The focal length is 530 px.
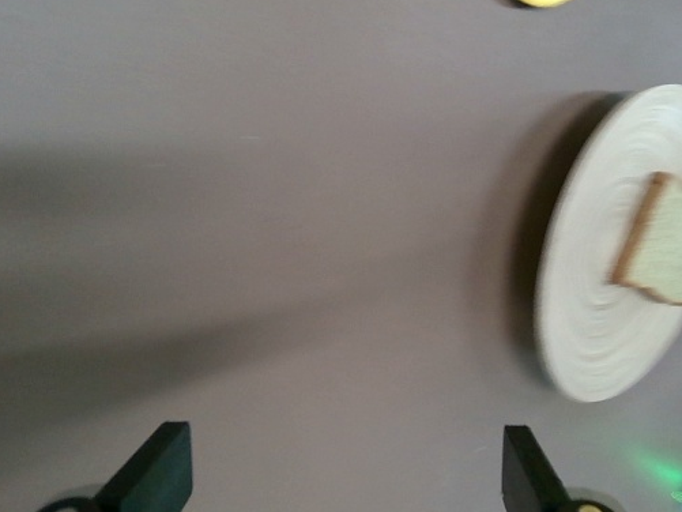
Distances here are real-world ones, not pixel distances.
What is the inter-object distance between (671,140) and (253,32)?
407mm

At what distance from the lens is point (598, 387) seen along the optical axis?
0.513m

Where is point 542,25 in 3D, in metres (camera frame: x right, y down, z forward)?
(0.148, -0.170, 0.369)

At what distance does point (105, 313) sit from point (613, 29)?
436 millimetres

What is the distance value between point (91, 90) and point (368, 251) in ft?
0.577

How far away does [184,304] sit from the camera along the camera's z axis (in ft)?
0.906

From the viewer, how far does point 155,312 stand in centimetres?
26.9

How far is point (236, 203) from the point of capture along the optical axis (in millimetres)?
277

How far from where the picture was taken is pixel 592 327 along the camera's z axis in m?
0.487

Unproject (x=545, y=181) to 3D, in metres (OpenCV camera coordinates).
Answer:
(0.168, -0.061, 0.421)

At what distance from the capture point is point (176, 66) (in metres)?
0.242

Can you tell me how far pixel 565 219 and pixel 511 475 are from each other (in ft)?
0.984

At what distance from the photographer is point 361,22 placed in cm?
28.7

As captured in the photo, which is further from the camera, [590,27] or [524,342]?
[524,342]

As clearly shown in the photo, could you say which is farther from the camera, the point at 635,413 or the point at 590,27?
the point at 635,413

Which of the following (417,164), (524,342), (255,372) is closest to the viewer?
(255,372)

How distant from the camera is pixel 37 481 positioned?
260 mm

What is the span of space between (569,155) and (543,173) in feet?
0.122

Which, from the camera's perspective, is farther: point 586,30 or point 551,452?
point 551,452

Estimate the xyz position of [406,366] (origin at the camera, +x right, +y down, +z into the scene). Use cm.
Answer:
(4.8, 8.0, 38.4)

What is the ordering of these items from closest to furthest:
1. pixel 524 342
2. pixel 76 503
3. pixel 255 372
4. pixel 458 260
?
pixel 76 503, pixel 255 372, pixel 458 260, pixel 524 342

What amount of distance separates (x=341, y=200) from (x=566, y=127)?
0.227m

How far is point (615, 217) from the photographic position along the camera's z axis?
0.453 metres
